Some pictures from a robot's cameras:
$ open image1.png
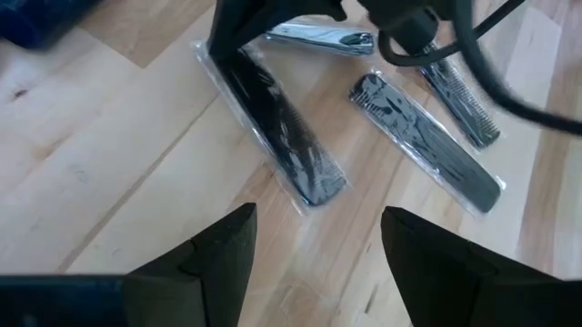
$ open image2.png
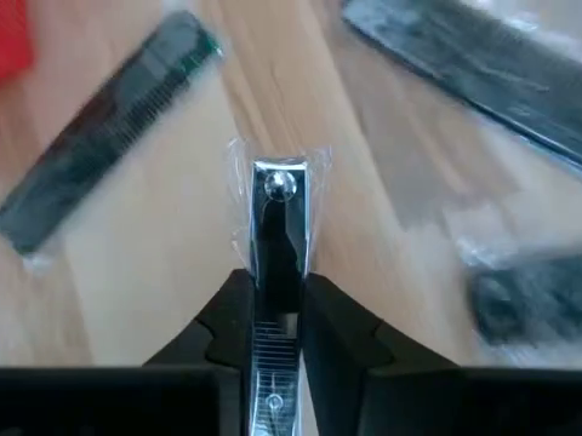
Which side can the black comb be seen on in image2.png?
left
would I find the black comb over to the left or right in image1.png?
right
